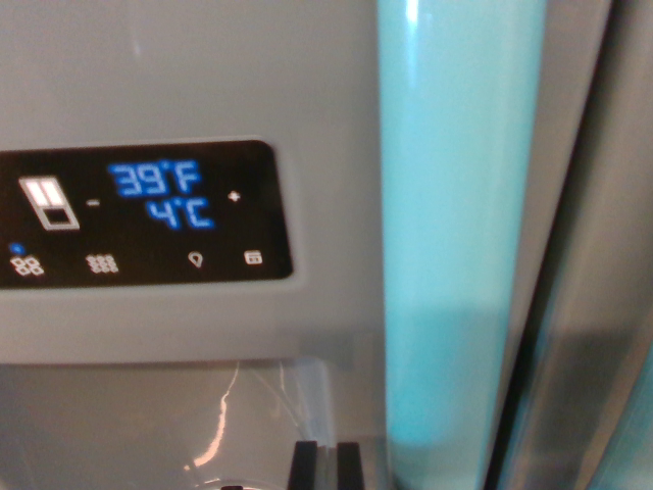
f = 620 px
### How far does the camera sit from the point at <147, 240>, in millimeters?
129

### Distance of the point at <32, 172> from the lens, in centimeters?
12.1

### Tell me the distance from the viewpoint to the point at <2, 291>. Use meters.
0.140

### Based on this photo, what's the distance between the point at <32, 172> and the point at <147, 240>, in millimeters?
25

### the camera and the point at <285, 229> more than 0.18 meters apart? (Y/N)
N

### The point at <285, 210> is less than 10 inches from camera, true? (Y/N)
Y

